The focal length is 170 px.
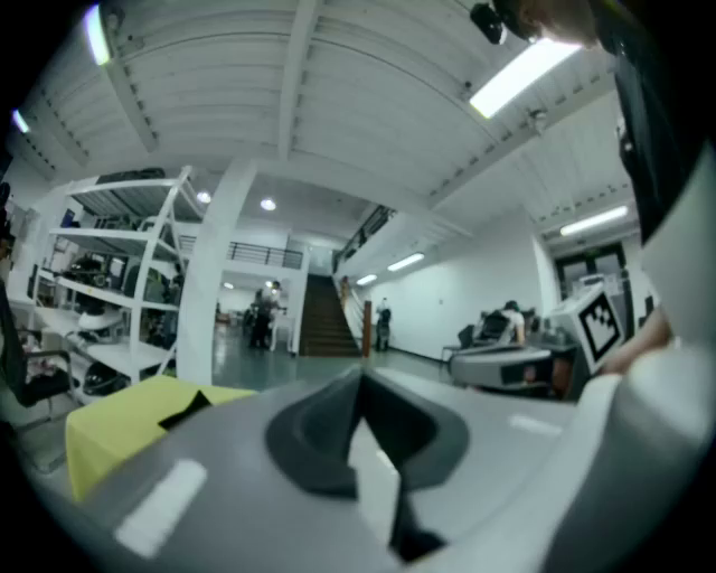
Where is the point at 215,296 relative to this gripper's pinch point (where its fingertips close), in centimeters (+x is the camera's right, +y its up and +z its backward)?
(-129.6, -2.2, -112.2)

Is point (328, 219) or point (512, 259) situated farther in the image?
point (328, 219)

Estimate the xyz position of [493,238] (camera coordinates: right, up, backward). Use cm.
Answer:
(233.0, 85.0, -243.4)

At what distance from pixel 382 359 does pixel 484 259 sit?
2.809 meters

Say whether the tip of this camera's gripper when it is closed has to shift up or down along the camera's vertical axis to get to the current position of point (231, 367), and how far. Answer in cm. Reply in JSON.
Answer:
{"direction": "down", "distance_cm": 104.9}

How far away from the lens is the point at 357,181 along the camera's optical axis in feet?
6.106

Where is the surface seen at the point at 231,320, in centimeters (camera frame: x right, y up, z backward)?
(-457.7, -117.5, -507.9)

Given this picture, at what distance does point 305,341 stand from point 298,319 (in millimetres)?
498

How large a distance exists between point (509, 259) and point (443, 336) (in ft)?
6.380

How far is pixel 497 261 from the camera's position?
236.7 cm

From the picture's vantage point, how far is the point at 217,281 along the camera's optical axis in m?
1.250

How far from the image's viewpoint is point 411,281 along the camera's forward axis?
4404 millimetres

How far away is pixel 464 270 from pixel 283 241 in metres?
6.720

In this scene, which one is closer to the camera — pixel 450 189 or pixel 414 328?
pixel 450 189

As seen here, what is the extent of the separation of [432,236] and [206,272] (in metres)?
3.694

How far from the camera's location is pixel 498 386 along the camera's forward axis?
11.9 centimetres

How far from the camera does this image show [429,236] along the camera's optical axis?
3.357 meters

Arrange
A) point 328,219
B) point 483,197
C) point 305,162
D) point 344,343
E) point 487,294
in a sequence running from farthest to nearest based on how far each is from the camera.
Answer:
1. point 328,219
2. point 344,343
3. point 487,294
4. point 483,197
5. point 305,162

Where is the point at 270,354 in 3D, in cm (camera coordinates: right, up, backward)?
(-171.0, -127.0, -286.6)

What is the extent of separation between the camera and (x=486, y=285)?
8.309ft

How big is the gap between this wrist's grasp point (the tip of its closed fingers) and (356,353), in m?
3.705

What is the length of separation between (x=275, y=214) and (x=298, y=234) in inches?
52.61

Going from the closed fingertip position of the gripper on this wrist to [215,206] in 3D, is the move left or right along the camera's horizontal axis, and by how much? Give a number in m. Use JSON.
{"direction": "left", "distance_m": 1.345}

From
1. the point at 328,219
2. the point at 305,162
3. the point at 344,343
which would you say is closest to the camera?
the point at 305,162

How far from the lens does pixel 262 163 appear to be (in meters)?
1.492

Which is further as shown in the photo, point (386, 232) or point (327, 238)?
point (327, 238)

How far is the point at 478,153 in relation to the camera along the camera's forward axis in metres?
1.385
